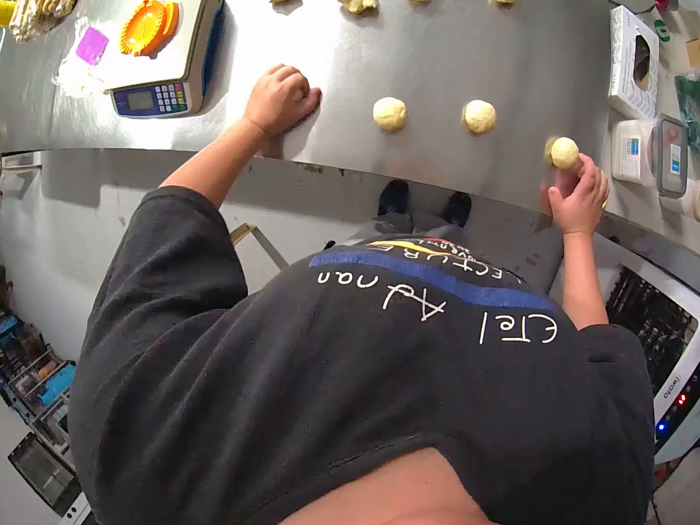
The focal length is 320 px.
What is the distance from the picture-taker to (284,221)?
4.302ft

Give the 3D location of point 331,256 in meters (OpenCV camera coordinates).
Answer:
(-0.012, -0.004, 0.204)

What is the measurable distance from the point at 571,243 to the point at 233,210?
4.308 feet

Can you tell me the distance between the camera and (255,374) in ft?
0.473

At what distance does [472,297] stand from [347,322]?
0.301ft

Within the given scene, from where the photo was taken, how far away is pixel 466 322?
19.5 cm

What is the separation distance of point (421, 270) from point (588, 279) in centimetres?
33.0

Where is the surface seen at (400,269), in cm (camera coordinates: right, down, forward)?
(3.2, 0.4, 19.8)

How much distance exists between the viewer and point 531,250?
126.3 cm

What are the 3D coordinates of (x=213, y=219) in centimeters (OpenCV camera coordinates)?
(-14.9, -4.6, 31.8)

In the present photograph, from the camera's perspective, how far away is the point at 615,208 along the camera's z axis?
17.09 inches

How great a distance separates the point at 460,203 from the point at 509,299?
1068mm

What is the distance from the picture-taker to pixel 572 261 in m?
0.376

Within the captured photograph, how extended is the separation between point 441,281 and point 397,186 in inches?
46.07

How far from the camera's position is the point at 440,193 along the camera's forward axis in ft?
3.819

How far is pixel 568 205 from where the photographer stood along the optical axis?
0.381 metres

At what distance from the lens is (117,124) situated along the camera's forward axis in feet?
1.550
